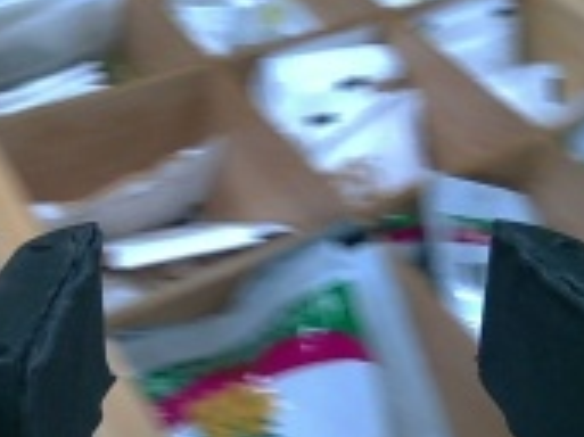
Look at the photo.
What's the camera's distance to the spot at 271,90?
22.5 cm
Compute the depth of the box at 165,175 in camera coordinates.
21.4 cm
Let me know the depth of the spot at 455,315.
16.6 cm
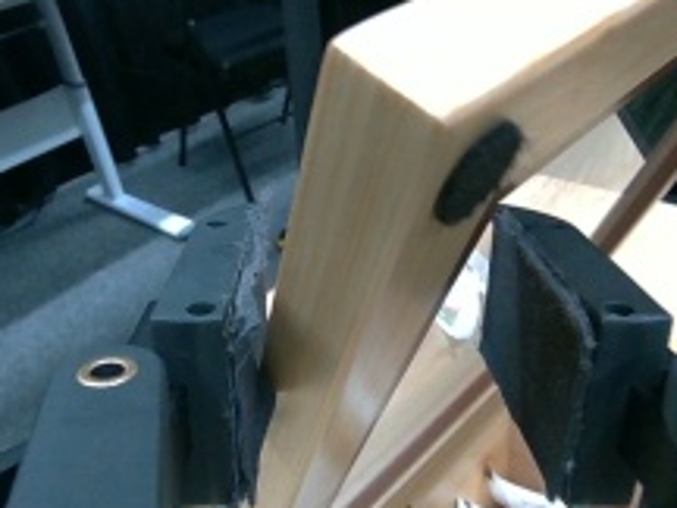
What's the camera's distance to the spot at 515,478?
29.9 cm
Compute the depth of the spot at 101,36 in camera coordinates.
211.6 cm
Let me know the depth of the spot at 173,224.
191.8 cm
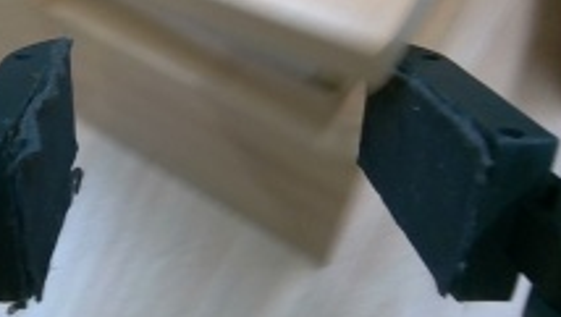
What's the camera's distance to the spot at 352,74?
9.5 cm
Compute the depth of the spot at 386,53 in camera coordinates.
9.1 cm
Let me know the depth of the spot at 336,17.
10.0 cm
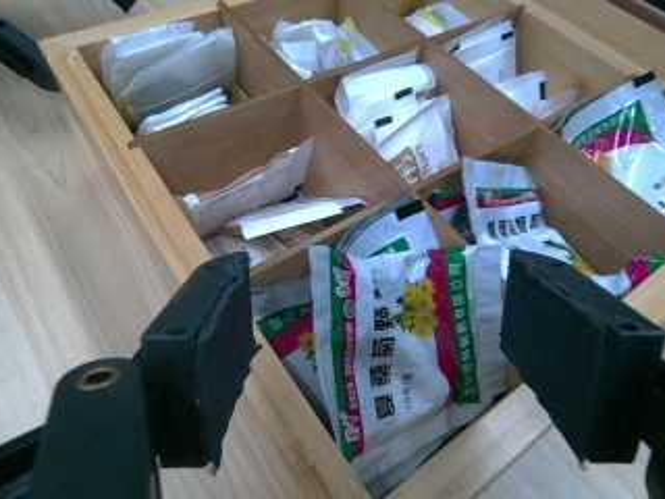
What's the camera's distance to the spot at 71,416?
5.6 cm
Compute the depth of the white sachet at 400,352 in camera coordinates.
13.2 cm
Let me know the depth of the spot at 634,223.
16.3 cm
